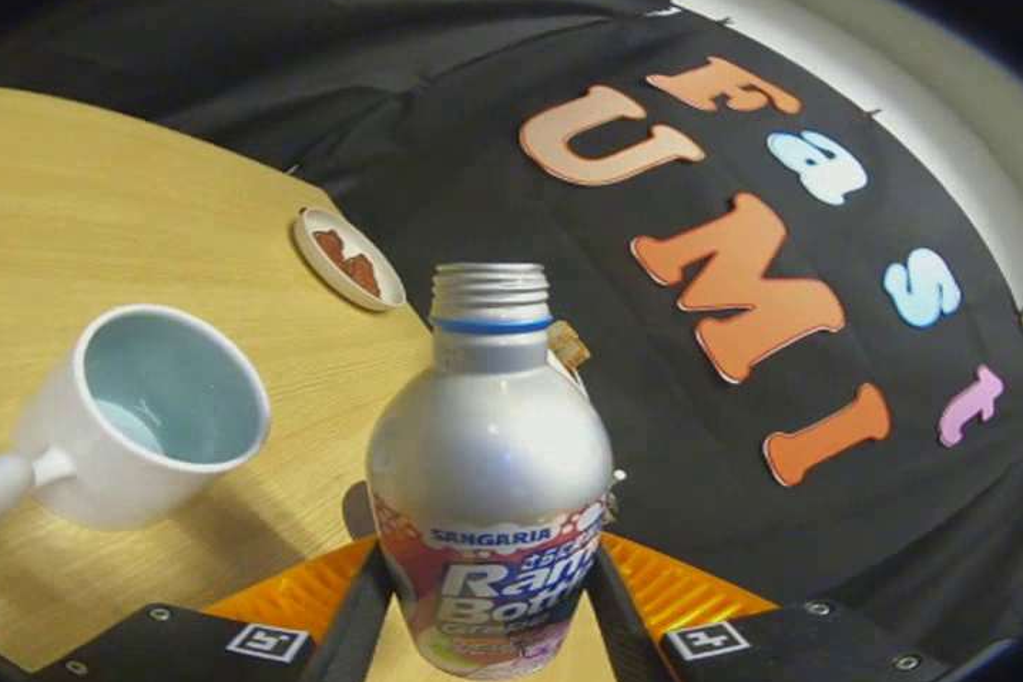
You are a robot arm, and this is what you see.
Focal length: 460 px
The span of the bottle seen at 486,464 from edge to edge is 6.3 centimeters.
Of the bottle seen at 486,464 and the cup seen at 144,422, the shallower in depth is the bottle.
